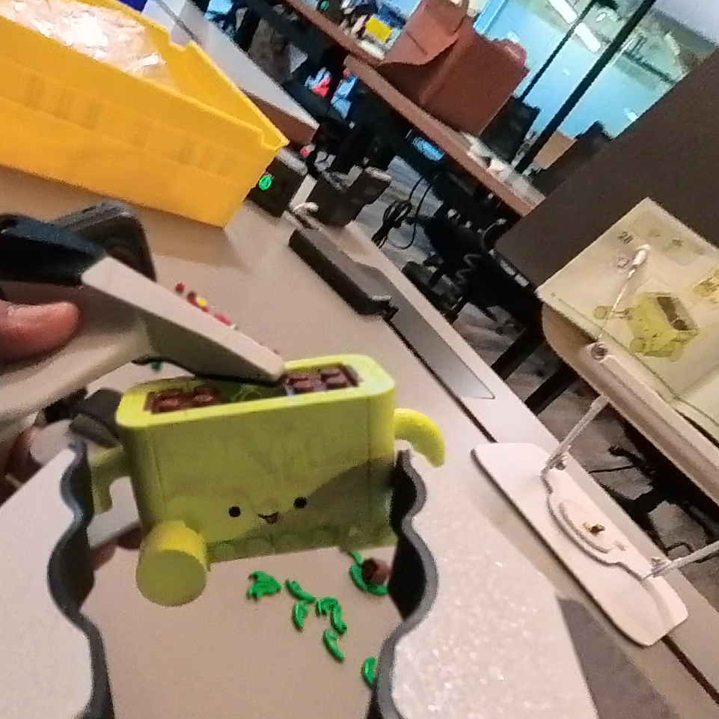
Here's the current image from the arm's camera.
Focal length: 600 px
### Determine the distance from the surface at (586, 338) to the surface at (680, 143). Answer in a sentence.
That's roughly 16.5cm.

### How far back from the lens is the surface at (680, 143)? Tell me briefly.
Somewhere near 58.6cm.

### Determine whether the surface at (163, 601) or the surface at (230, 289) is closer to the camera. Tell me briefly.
The surface at (163, 601).

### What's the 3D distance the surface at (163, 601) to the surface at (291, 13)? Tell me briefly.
Roughly 305.0cm.

